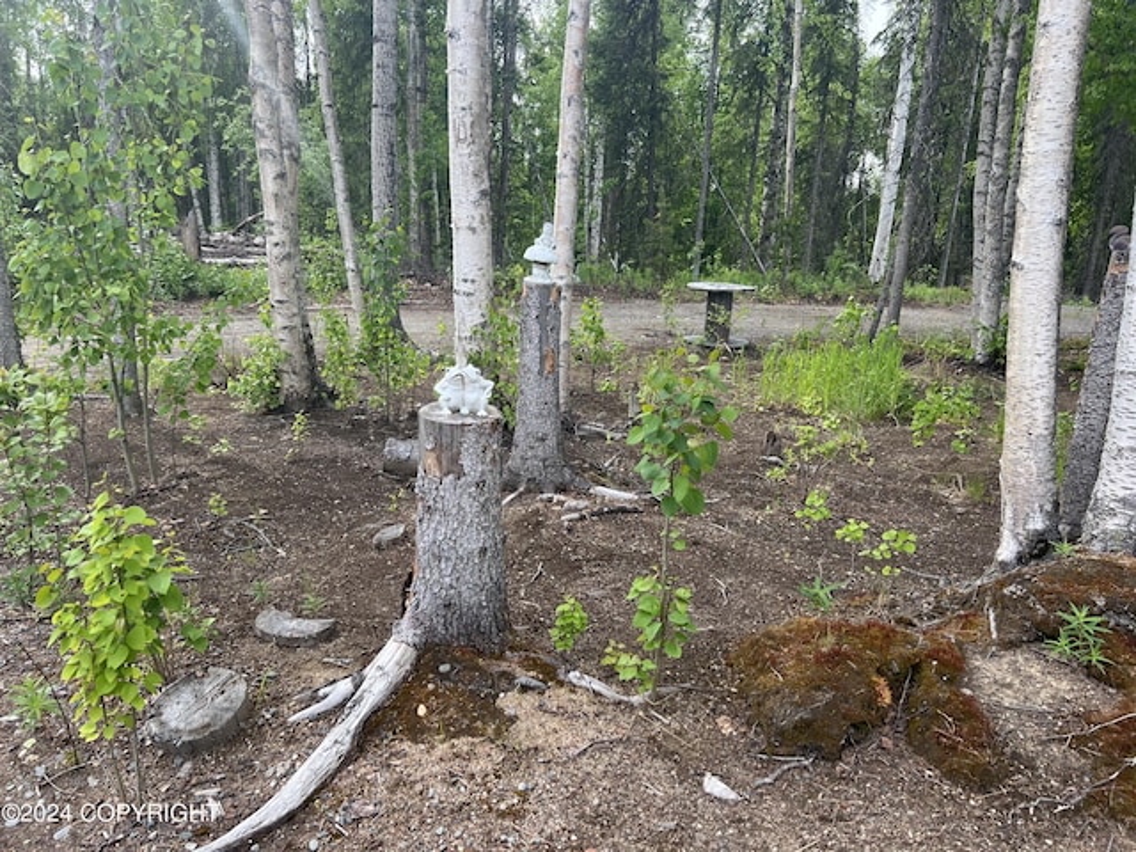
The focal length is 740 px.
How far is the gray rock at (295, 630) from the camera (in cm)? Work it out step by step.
Edges: (254, 620), (334, 634)
Actual span ≈ 34.8 cm
Span in pixels = √((334 - 254)² + (634 - 620)²) = 81 px
Depth = focal length · actual span / span in pixels = 740 · 34.8 / 81 = 317.9 cm
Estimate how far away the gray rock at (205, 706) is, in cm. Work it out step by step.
Edges: (149, 713), (250, 712)
Actual span ≈ 34.9 cm
Span in pixels = √((250 - 149)² + (713 - 712)²) = 101 px
Depth = focal length · actual span / span in pixels = 740 · 34.9 / 101 = 255.7 cm
